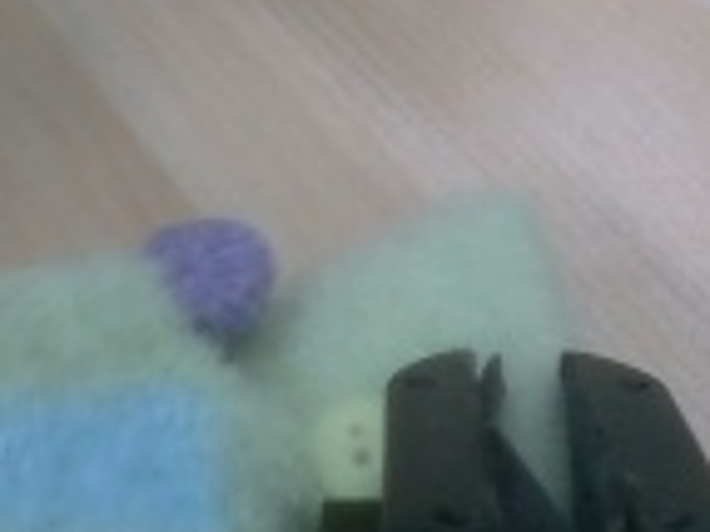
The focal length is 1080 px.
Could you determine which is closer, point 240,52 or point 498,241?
point 498,241

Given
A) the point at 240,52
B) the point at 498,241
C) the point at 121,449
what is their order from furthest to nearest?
the point at 240,52 > the point at 498,241 > the point at 121,449

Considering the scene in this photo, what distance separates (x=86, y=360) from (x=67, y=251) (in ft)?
0.307

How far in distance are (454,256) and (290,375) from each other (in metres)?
0.028

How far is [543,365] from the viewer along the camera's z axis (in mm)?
110

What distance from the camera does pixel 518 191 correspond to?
0.163 metres

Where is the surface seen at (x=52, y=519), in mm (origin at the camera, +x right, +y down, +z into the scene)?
(-24, 20, 84)

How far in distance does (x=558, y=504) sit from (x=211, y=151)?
0.349ft

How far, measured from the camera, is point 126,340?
9.4 centimetres

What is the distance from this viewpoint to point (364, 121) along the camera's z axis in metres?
0.175

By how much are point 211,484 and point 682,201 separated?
95 mm

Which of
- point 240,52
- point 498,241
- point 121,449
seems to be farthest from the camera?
point 240,52

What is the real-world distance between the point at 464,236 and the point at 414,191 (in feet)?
0.146

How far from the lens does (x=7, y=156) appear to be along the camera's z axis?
192mm

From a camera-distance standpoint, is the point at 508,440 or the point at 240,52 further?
the point at 240,52

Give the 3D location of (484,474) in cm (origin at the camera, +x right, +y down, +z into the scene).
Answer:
(1.0, 1.6, 8.1)

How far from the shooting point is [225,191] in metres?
0.177

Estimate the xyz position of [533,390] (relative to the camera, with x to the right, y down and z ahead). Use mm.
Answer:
(18, 12, 106)

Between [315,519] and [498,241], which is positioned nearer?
[315,519]

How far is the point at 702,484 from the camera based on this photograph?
78 mm

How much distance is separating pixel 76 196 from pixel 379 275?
8.4 centimetres

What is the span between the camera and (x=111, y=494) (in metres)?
0.085

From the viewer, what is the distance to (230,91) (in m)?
0.184
